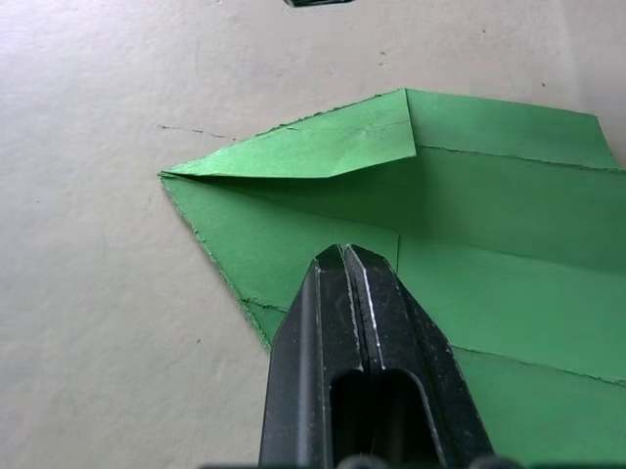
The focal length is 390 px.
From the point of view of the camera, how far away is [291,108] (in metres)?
0.14

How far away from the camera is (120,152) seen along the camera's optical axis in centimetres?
11.4

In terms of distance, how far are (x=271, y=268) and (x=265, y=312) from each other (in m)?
0.01

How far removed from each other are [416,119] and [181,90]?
0.08 metres

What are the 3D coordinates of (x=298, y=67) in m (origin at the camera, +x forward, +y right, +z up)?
(0.149, -0.006, 0.064)

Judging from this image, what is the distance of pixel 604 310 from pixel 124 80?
0.16m

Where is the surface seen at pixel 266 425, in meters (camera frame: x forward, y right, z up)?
(0.056, -0.007, -0.028)

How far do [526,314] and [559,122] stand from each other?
85 mm

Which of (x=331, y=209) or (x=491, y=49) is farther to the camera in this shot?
(x=491, y=49)

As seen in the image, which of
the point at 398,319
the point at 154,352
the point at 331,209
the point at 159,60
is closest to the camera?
the point at 398,319

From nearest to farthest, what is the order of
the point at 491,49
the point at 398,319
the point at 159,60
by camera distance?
1. the point at 398,319
2. the point at 159,60
3. the point at 491,49

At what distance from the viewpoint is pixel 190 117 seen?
12.6cm

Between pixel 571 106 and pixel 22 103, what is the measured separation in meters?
0.21

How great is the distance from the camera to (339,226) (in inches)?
4.36

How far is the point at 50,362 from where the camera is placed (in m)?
0.08

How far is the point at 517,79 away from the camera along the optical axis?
166mm

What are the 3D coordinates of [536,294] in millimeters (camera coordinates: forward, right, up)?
(103, 60, -16)

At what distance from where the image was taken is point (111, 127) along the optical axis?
0.390 feet

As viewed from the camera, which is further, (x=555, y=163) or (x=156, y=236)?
(x=555, y=163)

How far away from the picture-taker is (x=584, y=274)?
10.8 centimetres

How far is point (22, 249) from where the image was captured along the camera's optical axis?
3.69 inches

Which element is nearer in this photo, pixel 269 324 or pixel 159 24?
pixel 269 324
